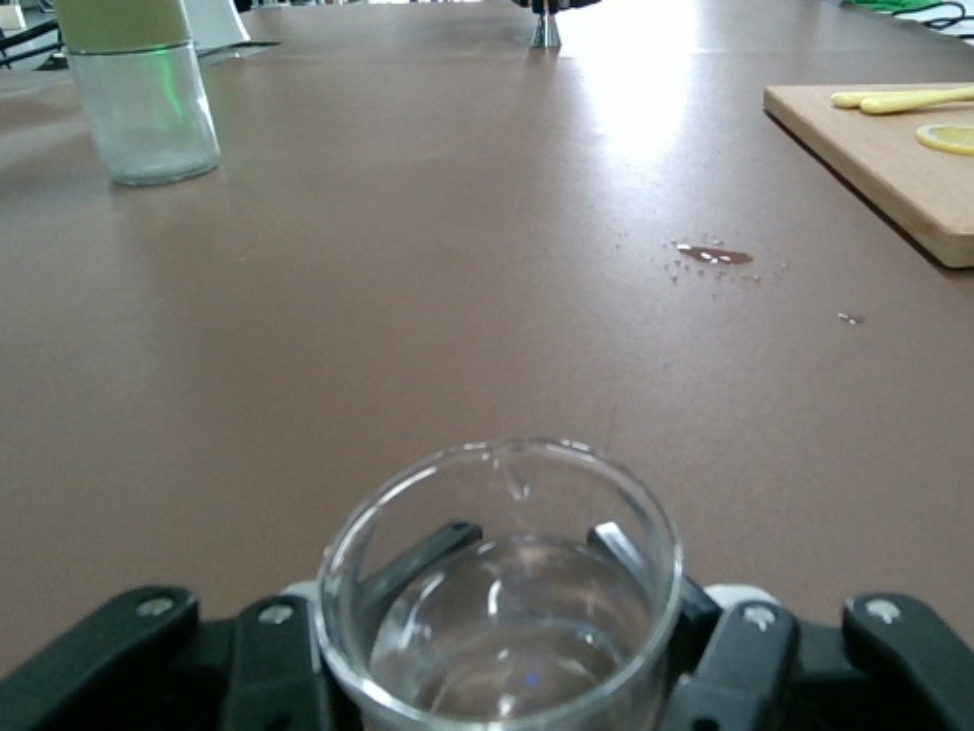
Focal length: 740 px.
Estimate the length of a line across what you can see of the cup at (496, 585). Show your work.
Physical size: about 6.0 cm
Opposite edges: (318, 585), (680, 585)
Size in the image = 680 - 318 = 362 px
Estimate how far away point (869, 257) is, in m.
0.35
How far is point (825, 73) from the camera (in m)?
0.75
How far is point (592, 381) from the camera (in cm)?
26.0
